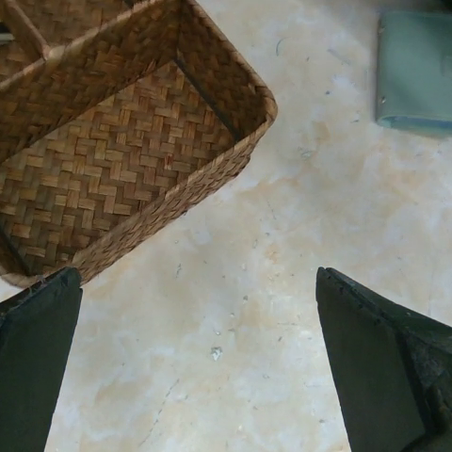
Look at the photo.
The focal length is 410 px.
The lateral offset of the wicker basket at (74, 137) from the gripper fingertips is 9.3 centimeters left.
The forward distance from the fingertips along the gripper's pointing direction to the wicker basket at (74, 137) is 16.9 centimeters.
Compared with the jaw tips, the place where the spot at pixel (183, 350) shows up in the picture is lower.
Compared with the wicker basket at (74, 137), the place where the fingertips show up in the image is lower.
